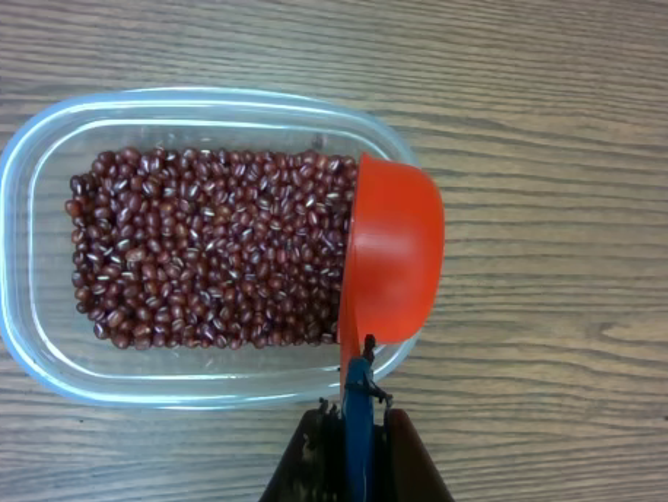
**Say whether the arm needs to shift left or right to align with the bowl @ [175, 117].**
left

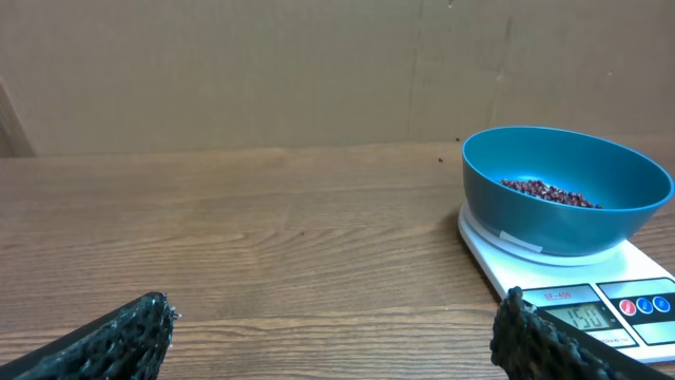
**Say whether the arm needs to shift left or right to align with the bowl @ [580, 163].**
right

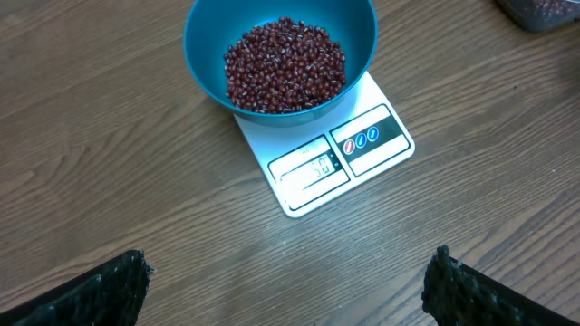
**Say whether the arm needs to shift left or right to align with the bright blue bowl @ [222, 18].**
left

